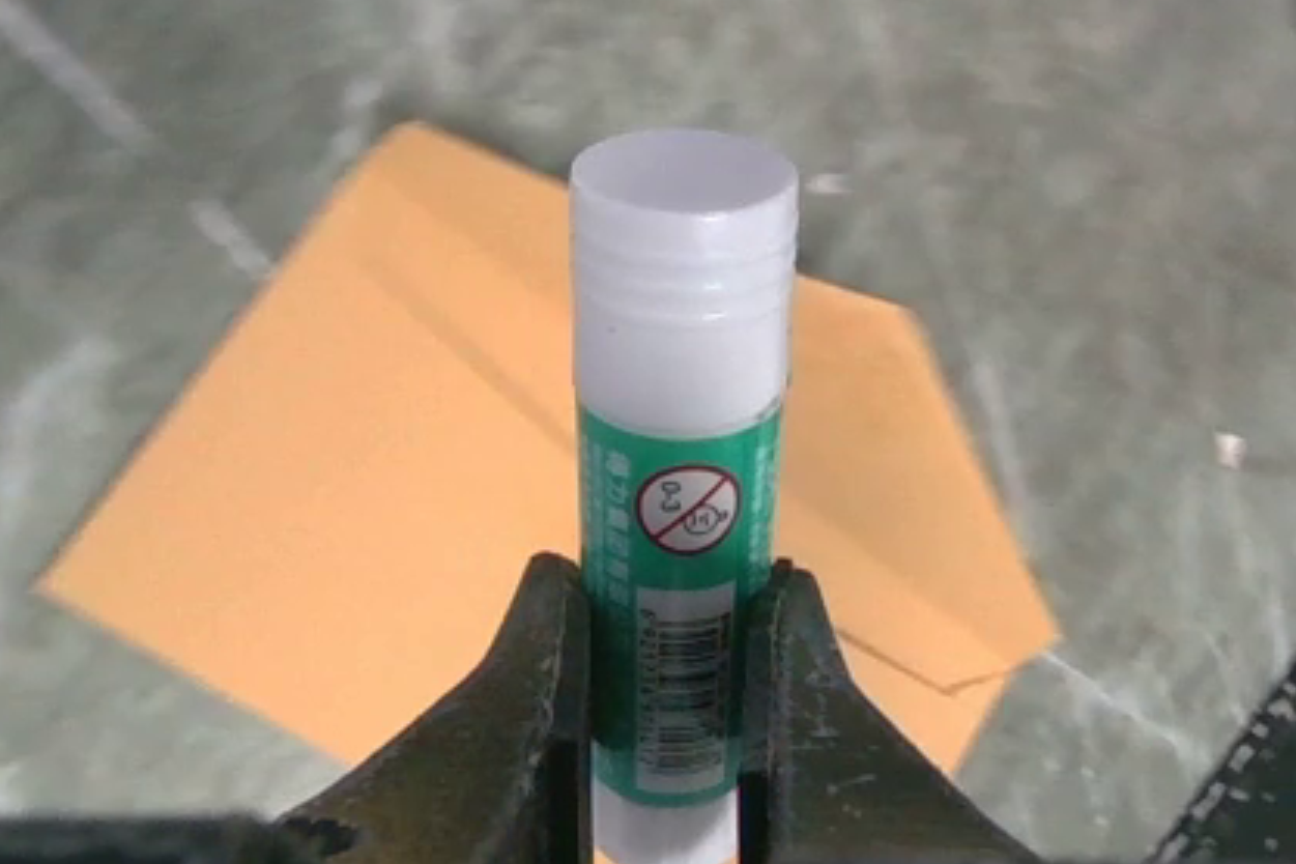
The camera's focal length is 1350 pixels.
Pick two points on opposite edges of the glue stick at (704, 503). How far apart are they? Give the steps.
Real size ≈ 1.7 cm
Opposite edges: (582, 503), (772, 503)
Size in the image = 772 − 582 = 190 px
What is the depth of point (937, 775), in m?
0.087
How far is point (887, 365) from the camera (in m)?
0.312
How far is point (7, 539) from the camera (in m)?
0.266
